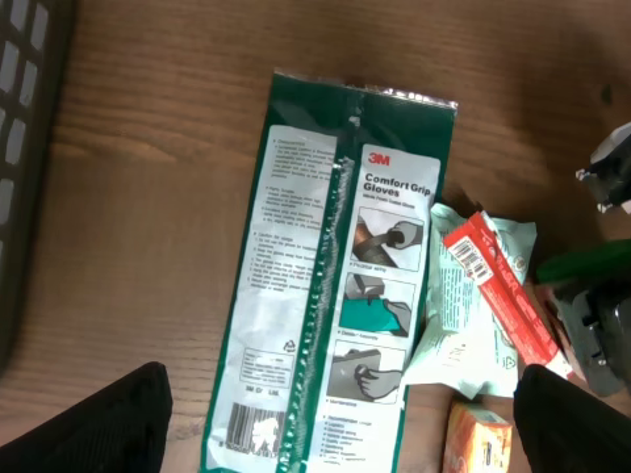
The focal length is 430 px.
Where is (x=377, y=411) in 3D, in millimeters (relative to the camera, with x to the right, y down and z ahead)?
(43, 121, 292)

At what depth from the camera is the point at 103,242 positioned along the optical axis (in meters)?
0.310

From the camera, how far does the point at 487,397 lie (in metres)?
0.307

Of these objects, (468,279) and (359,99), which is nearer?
(468,279)

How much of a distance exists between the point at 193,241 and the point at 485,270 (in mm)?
204

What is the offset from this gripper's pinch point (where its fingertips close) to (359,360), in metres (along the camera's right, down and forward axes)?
(0.026, 0.052, 0.200)

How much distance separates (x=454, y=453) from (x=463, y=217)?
168 millimetres

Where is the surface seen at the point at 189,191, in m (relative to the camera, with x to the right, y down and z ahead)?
(-0.090, -0.033, 0.314)

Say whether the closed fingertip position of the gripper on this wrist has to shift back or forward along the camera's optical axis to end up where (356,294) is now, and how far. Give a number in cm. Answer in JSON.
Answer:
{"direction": "forward", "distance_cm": 20.4}

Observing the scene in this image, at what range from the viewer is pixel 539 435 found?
0.265 ft

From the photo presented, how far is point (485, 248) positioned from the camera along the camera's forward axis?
0.279 m

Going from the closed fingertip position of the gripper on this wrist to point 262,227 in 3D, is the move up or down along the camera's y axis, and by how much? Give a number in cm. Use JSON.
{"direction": "up", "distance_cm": 4.0}

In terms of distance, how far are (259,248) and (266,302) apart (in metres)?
0.037

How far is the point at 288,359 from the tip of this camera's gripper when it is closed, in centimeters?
20.4

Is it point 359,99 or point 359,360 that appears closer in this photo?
point 359,360

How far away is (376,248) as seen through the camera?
0.303m

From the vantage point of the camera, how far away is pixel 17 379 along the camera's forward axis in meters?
0.300

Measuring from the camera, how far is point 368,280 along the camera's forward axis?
0.301m

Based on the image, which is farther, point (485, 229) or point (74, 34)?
point (74, 34)

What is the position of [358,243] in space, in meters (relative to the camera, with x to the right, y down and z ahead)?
(0.031, 0.005, 0.302)

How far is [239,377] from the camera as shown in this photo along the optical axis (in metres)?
0.291

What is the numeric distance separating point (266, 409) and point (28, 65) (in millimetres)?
258

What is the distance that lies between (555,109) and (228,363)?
1.038ft

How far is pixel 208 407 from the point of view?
295 mm

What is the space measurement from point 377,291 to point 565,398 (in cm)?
22.9
